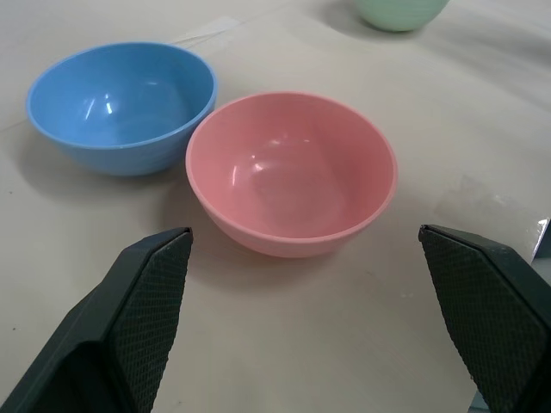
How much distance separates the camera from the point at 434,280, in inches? 3.6 in
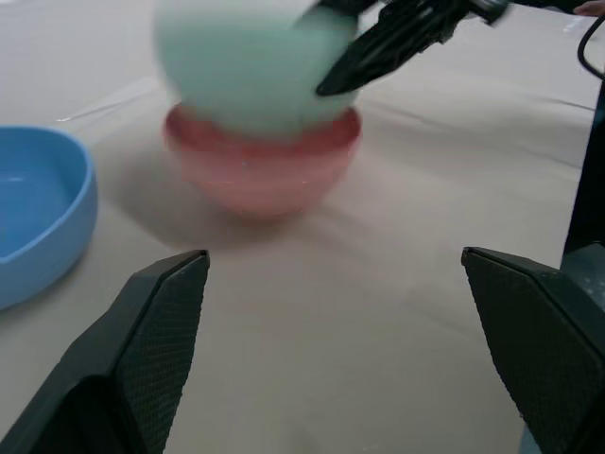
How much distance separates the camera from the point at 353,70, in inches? 7.6 in
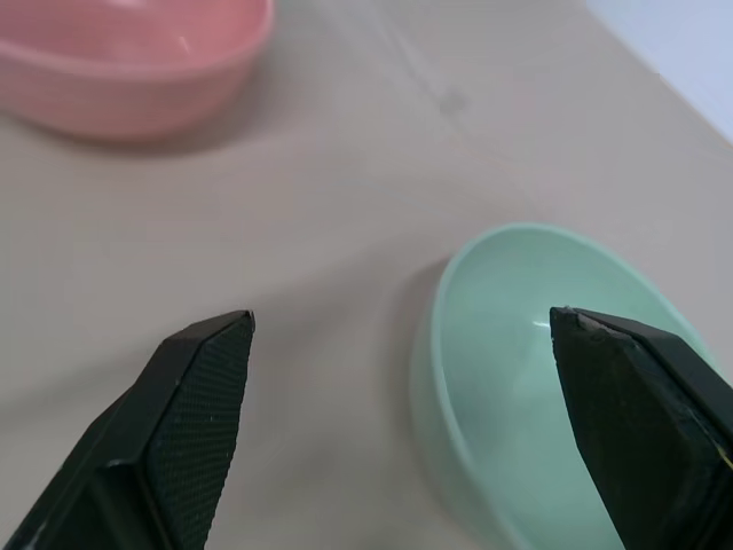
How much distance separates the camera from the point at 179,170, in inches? 7.5 in
